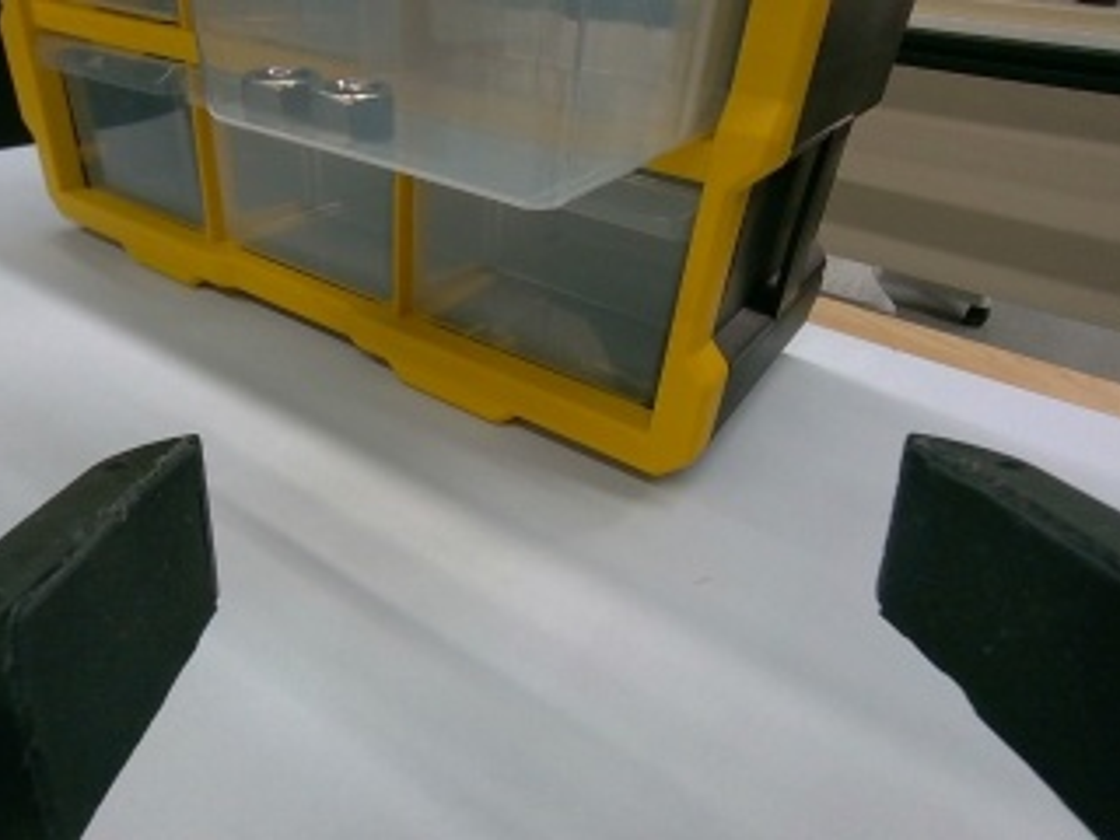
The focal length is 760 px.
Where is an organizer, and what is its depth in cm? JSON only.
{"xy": [512, 183], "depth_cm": 16.1}
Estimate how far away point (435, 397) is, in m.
0.310
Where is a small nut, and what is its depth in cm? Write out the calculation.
Position in the image: (351, 99)
Edges: (353, 78), (353, 138)
Size in pixels = 138 - 78 = 60 px
True size: about 1.3 cm
Depth = focal length * true size / size in pixels = 760 * 1.3 / 60 = 16.5 cm
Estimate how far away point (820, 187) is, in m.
0.267
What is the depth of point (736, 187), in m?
0.211
